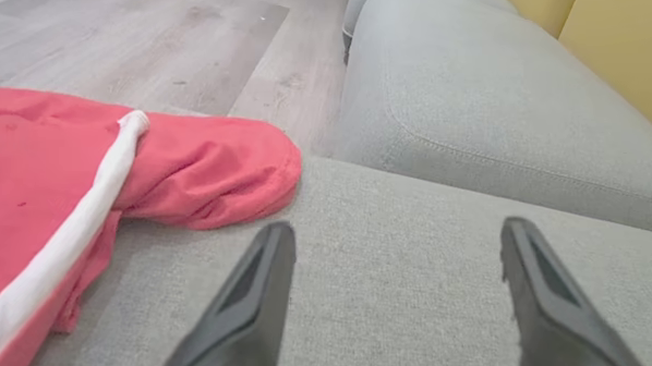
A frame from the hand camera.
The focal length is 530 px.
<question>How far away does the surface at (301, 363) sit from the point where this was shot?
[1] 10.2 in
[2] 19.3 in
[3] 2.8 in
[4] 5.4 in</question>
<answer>[1] 10.2 in</answer>
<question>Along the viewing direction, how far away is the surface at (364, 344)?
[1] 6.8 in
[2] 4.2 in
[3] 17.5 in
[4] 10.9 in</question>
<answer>[4] 10.9 in</answer>
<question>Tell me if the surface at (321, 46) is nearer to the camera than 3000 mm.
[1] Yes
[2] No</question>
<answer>[1] Yes</answer>
